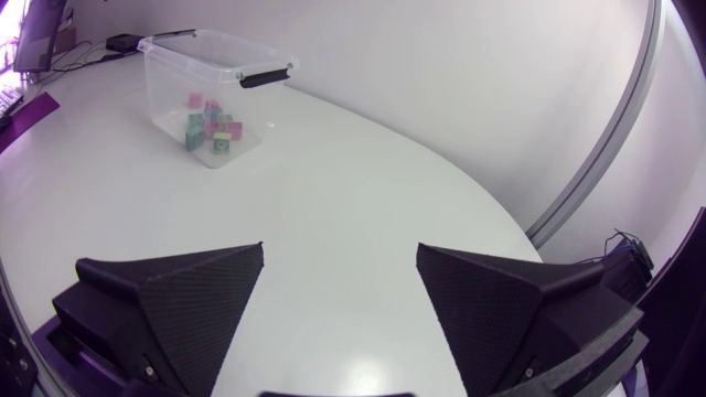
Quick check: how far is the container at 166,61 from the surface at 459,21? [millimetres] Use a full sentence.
The actual distance between the container at 166,61 and the surface at 459,21 is close to 675 millimeters.
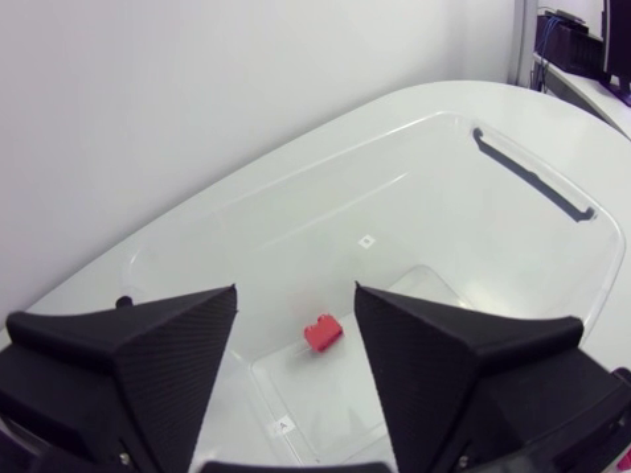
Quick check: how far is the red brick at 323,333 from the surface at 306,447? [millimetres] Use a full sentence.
The actual distance between the red brick at 323,333 and the surface at 306,447 is close to 111 millimeters.
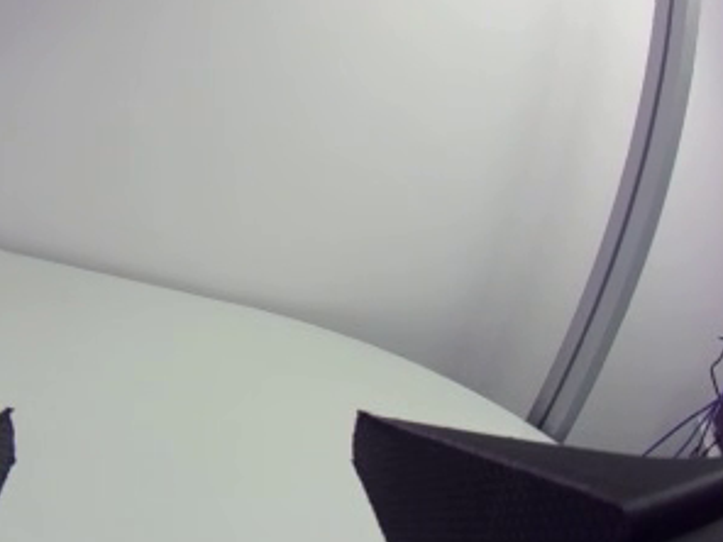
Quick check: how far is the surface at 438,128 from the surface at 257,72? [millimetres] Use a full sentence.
The actual distance between the surface at 438,128 and the surface at 257,72 is close to 275 millimeters.
